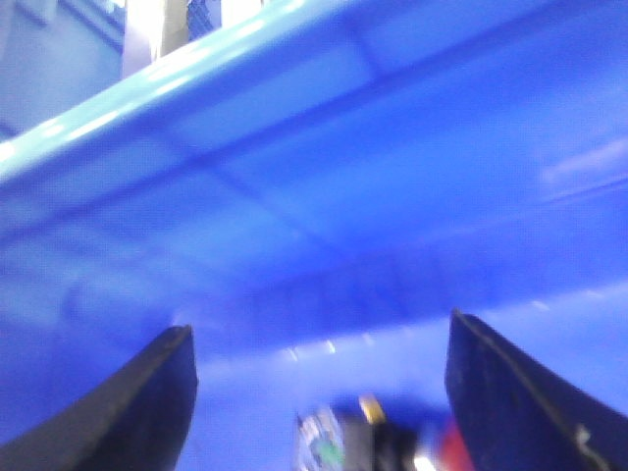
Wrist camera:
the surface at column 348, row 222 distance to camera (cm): 23.2
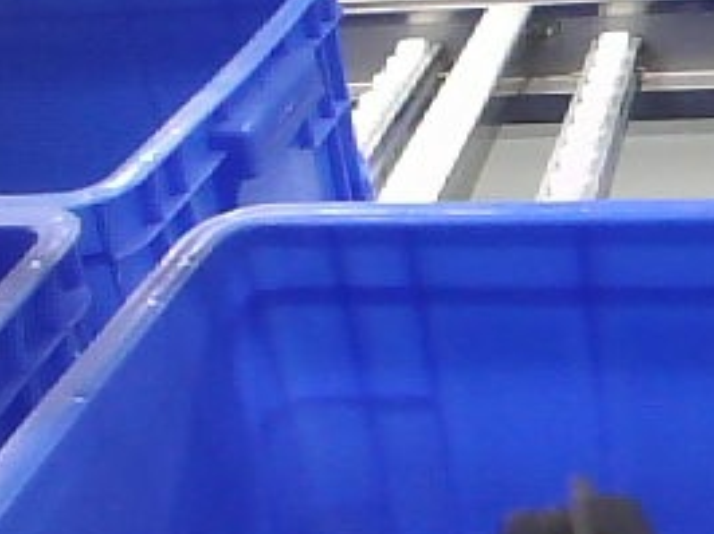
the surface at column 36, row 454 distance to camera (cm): 39.4
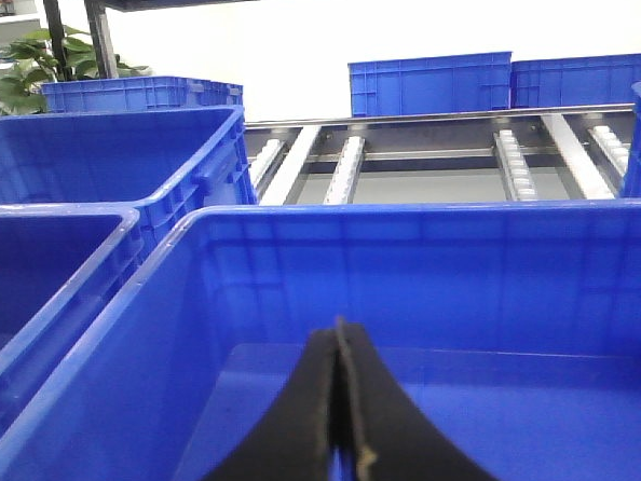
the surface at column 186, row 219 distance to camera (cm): 48.2
